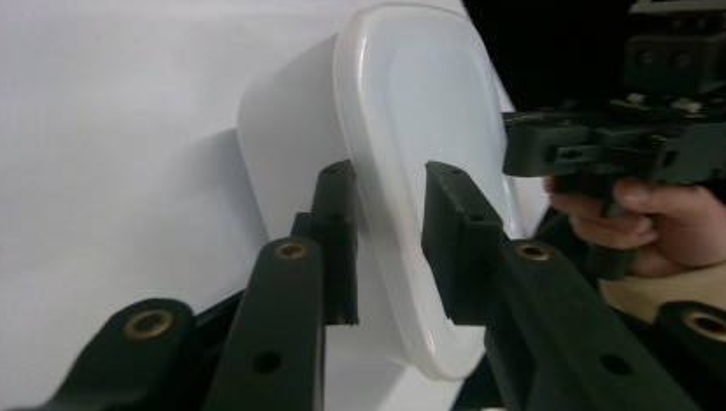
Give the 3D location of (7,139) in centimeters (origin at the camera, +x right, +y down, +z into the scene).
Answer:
(-10.1, -1.9, 10.8)

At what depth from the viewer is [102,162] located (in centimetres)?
12.4

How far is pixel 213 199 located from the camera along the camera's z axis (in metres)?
0.15

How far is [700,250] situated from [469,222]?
0.24 m

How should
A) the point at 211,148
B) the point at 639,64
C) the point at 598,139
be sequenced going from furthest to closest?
1. the point at 639,64
2. the point at 598,139
3. the point at 211,148

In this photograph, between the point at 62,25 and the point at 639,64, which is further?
the point at 639,64

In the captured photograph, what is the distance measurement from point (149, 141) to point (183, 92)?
0.091 ft

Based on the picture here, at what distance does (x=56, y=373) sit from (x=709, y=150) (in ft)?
0.91

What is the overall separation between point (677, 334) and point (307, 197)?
0.10 m

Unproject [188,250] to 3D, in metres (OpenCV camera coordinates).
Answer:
(-0.062, 0.016, 0.135)

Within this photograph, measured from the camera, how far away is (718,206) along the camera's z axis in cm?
21.5

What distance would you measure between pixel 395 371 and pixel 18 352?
0.15m

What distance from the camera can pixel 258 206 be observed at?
15.9 centimetres

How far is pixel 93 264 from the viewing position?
0.11m

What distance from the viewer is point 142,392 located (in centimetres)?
4.7

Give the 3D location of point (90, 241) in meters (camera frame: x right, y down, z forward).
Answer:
(-0.082, 0.011, 0.115)

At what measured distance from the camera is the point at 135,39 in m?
0.14

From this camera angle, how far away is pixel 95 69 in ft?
0.43

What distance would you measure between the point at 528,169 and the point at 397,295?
115mm

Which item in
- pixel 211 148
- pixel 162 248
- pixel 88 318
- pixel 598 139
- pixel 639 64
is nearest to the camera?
pixel 88 318

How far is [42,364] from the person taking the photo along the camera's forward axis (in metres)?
0.10

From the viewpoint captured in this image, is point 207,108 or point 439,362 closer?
point 439,362

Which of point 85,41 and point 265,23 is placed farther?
point 265,23
